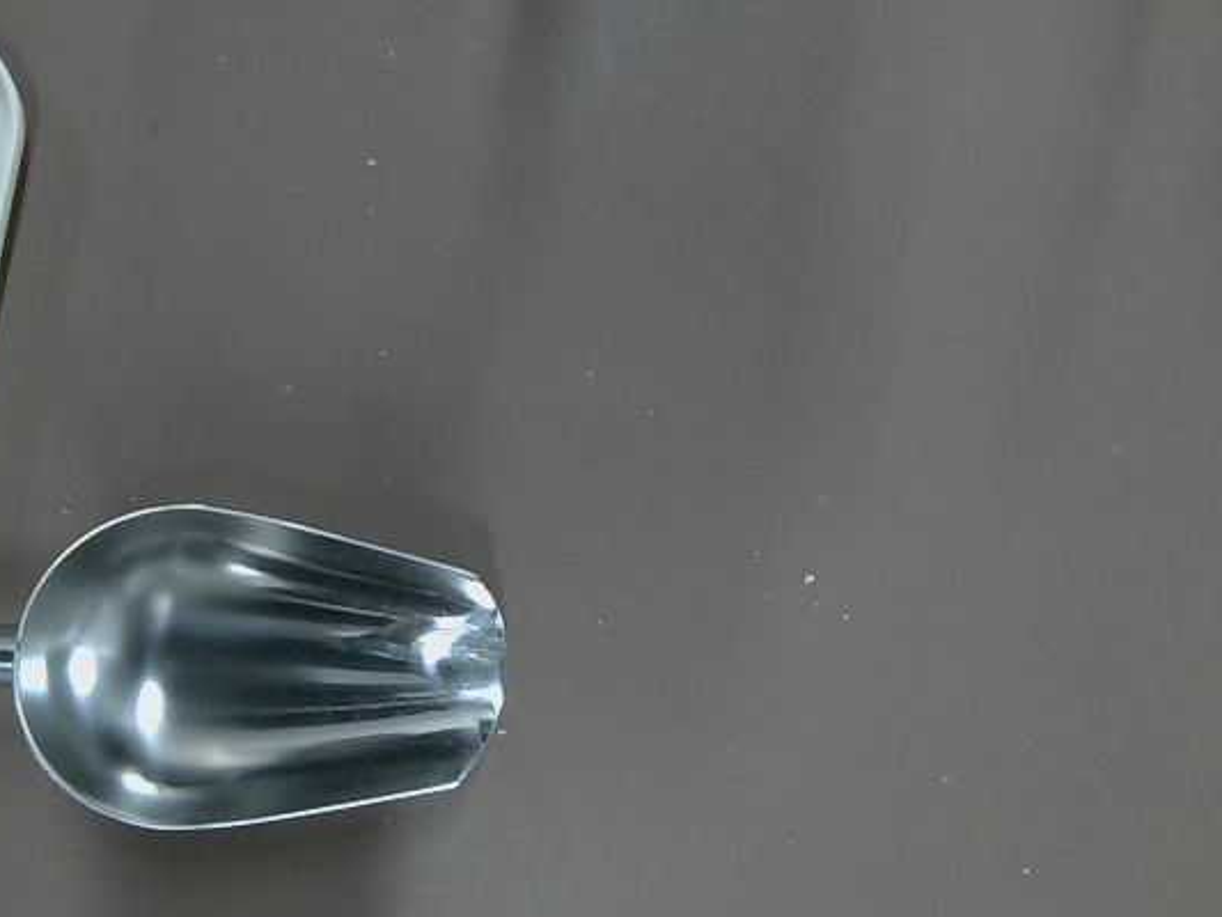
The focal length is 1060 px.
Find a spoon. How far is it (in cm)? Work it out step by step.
Position in the image: (216, 665)
Endpoints: (129, 514), (129, 821)
Size in pixels = 821 − 514 = 307 px
Actual size ≈ 9.4 cm
Distance from the camera = focal length × actual size / size in pixels = 1060 × 9.4 / 307 = 32.5 cm
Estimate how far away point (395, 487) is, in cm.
35.7
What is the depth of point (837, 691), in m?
0.353
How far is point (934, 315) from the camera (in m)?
0.352
